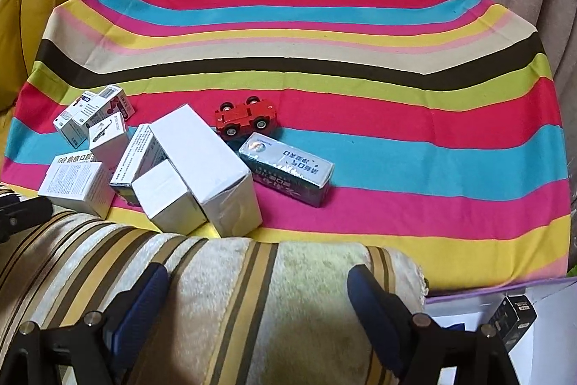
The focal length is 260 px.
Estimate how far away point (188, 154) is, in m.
0.15
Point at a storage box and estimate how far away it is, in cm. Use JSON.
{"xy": [79, 185], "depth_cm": 18.9}
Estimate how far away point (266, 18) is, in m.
0.43
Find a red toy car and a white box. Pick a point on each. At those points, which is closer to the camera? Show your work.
Red toy car: at (257, 114), depth: about 21.7 cm
White box: at (217, 178), depth: about 14.1 cm
Depths: 14.1 < 21.7
Closer to the camera: white box
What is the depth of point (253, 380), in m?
0.08
